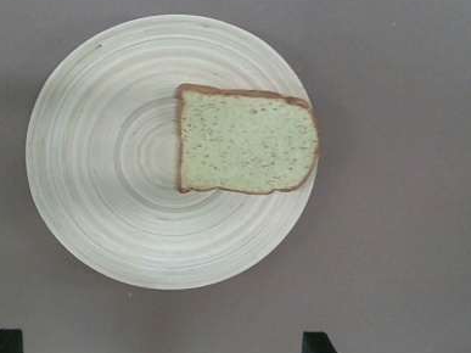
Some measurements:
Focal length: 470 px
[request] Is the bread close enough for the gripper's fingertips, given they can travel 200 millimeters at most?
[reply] No.
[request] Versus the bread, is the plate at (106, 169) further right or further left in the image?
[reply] left
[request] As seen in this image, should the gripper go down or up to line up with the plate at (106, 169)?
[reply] up
